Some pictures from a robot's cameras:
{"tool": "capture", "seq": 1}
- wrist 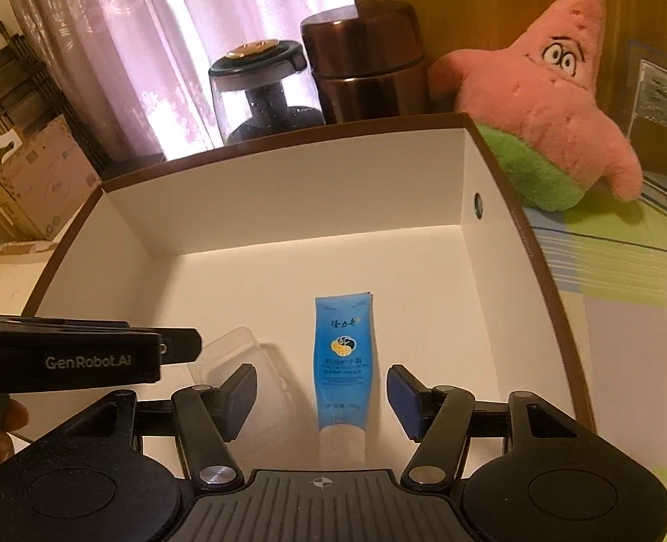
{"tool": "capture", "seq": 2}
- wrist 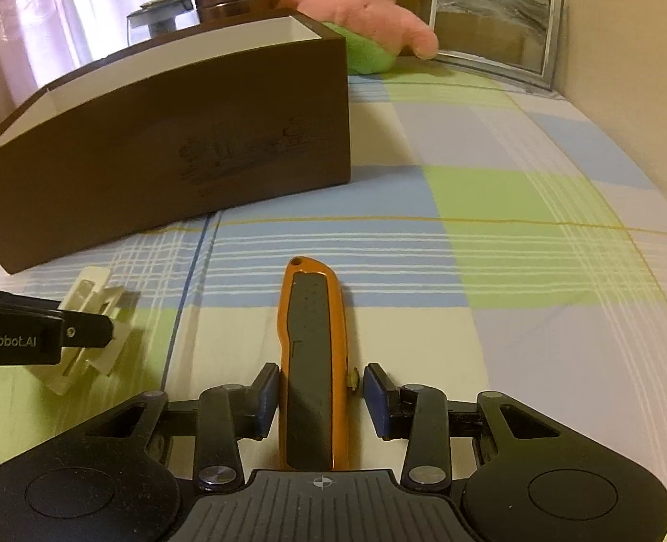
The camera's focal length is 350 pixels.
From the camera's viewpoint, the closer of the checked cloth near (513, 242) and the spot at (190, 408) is the spot at (190, 408).
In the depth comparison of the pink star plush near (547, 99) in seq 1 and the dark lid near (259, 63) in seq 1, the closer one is the pink star plush.
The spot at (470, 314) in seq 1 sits 26.4 centimetres from the camera.
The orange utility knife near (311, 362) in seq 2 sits 13.9 centimetres from the camera.
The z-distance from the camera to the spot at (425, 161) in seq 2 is 29.8 centimetres.
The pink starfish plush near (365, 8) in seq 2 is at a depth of 37.4 centimetres.
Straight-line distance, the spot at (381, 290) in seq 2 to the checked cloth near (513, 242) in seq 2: 10.6 centimetres.
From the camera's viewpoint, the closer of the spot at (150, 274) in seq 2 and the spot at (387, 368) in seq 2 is the spot at (387, 368) in seq 2.
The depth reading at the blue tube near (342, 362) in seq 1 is 25.1 centimetres.
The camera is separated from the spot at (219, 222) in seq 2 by 26.1 centimetres.
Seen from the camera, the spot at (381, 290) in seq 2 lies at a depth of 20.8 centimetres.
